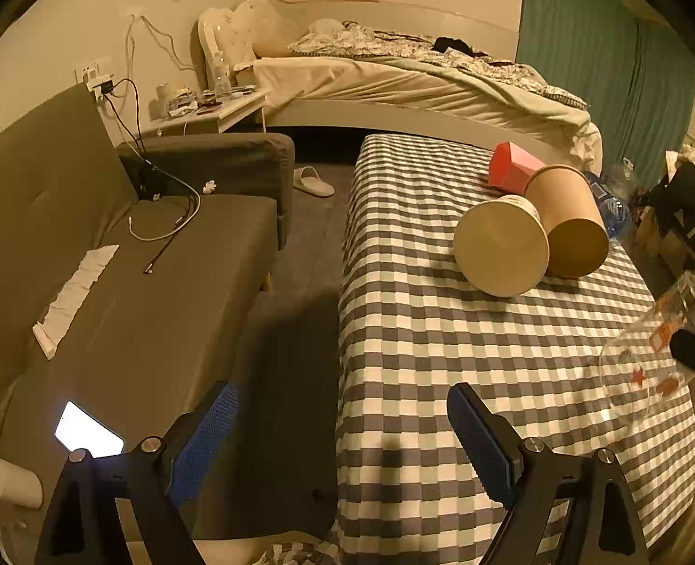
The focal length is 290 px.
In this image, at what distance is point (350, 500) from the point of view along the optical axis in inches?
4.39

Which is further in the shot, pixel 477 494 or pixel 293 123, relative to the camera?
pixel 293 123

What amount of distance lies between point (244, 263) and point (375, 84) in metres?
1.070

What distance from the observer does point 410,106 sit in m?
1.138

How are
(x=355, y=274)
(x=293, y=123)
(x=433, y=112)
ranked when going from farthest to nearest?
(x=293, y=123) > (x=433, y=112) > (x=355, y=274)

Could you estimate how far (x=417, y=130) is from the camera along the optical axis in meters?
1.212

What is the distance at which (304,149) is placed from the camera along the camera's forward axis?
1569 mm

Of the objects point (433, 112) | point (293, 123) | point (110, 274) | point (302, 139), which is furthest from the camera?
point (302, 139)

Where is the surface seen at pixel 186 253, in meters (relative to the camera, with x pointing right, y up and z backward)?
(-0.326, 0.065, -0.527)

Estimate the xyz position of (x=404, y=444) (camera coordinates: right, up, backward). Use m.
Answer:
(0.030, -0.083, -0.131)

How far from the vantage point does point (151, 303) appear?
17.23 inches

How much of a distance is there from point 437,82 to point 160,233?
1.240 metres

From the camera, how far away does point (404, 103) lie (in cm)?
113.3

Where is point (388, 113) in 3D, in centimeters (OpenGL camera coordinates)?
(18.9, 78.4, -117.0)

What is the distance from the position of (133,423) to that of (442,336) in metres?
0.420

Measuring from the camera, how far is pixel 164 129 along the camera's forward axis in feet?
2.465

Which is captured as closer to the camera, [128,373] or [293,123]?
[128,373]

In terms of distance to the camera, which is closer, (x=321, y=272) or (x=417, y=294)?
(x=417, y=294)

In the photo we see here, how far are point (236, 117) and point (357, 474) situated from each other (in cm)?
110.2

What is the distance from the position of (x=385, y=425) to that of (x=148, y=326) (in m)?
0.450

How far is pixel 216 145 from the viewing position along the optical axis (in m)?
0.617

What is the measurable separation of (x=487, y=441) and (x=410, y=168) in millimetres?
331

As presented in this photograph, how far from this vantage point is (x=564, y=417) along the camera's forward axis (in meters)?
0.136
